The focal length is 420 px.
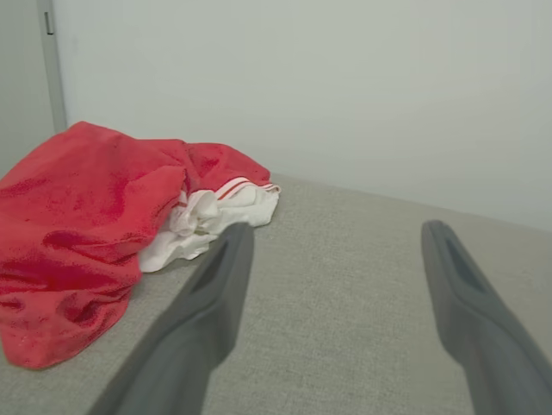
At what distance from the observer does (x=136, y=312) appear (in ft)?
0.98

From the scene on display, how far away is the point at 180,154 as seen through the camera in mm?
432

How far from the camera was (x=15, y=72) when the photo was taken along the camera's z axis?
2.399ft

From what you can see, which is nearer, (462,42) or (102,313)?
(102,313)

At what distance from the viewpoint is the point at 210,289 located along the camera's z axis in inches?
3.29

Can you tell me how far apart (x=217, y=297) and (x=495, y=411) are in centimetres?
5.2

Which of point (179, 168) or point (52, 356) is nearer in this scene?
point (52, 356)

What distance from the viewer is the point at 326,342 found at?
0.28 meters

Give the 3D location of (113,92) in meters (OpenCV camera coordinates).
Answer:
(-0.284, -0.203, 0.798)

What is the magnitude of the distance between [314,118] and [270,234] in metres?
0.36

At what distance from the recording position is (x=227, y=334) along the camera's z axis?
85 millimetres

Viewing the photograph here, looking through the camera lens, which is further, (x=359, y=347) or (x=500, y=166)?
(x=500, y=166)

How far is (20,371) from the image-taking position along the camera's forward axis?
0.862 feet

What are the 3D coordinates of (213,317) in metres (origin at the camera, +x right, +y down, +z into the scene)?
(-0.011, 0.020, 0.080)

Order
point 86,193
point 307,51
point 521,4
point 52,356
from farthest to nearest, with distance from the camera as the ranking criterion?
1. point 307,51
2. point 521,4
3. point 86,193
4. point 52,356

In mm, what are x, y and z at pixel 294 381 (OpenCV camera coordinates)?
(11, 104, 253)

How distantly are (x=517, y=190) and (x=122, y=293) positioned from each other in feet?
2.01

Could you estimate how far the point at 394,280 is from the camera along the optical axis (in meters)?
0.34

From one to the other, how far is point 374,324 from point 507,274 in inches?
6.21

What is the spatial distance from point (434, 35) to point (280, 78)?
251mm

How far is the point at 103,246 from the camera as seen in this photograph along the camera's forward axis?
0.30m

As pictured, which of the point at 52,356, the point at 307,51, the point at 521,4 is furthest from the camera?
the point at 307,51

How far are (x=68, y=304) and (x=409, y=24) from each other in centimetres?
56.2
